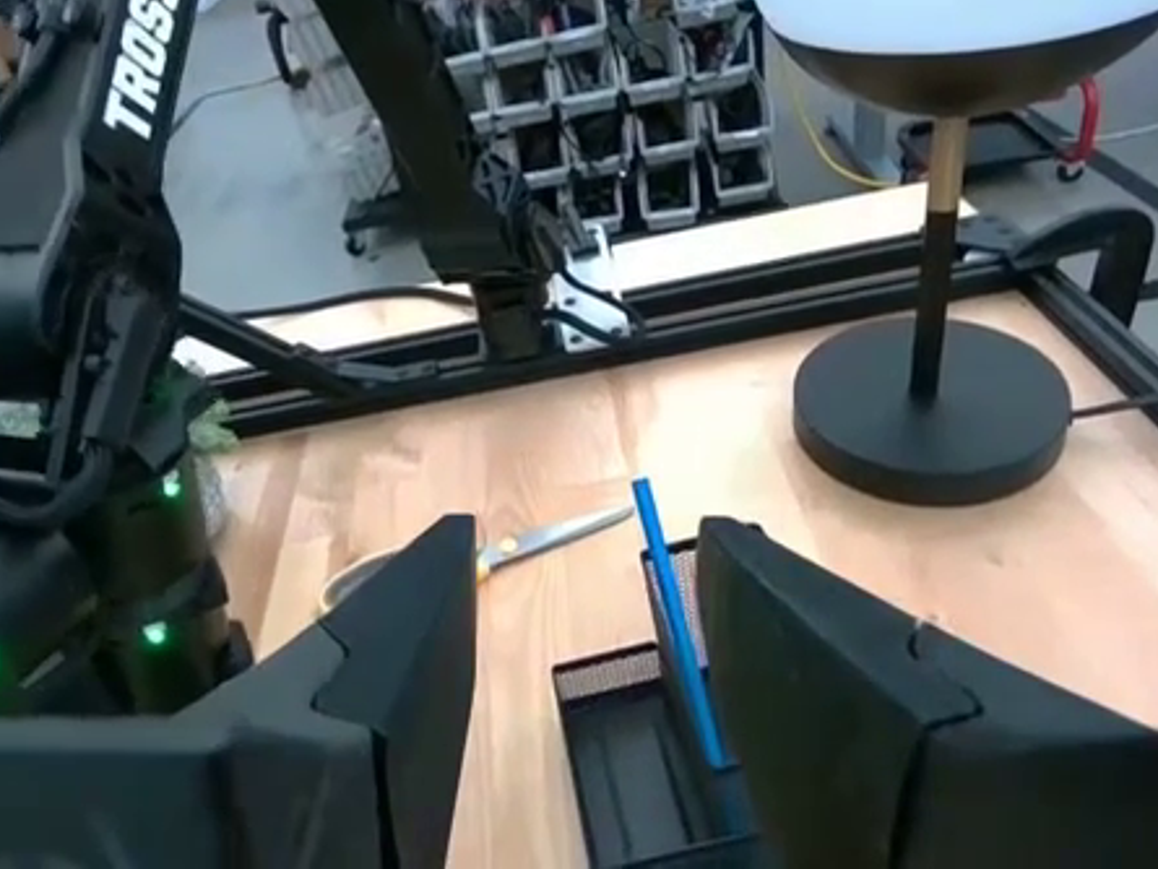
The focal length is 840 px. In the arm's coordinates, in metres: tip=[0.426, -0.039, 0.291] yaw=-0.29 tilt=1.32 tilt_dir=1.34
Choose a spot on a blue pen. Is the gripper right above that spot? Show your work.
Blue pen: pixel (667, 599)
Where the gripper would land: below the picture
Error right in the picture ≈ 0.014 m
Error up in the picture ≈ 0.161 m
Picture right, in the arm's axes = (cos(yaw), sin(yaw)) = (cos(-0.29), sin(-0.29)) = (0.958, -0.286)
Picture up, in the arm's axes = (-sin(yaw), cos(yaw)) = (0.286, 0.958)
Move = error right × picture right + error up × picture up = 0.014 × (0.958, -0.286) + 0.161 × (0.286, 0.958) = (0.059, 0.150) m
New position = tip + move = (0.426, -0.039) + (0.059, 0.150) = (0.485, 0.111) m
Distance to move = √(0.059² + 0.150²) = 0.161 m
Lined up (within 0.02 m)? 0.161 ≥ 0.02, so no
